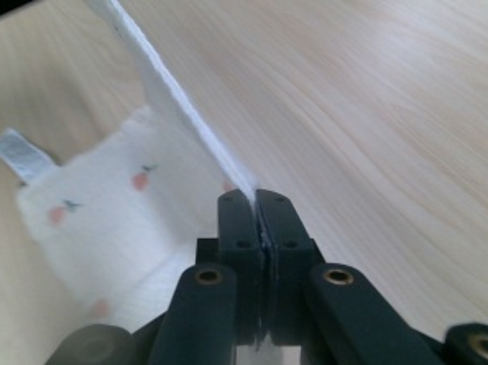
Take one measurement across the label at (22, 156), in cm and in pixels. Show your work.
Actual size ≈ 2.7 cm
Edge pixels: (12, 167), (33, 146)
Apparent size = sqrt((33 - 12)^2 + (167 - 146)^2) = 30 px
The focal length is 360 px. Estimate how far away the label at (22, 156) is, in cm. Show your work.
Distance from the camera = focal length * actual size / apparent size = 360 * 2.7 / 30 = 32.4 cm
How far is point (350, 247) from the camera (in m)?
0.246
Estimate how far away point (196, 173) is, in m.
0.287
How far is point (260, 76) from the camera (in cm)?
34.3
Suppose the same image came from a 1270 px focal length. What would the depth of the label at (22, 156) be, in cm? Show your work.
Distance from the camera = focal length * actual size / apparent size = 1270 * 2.7 / 30 = 114.3 cm
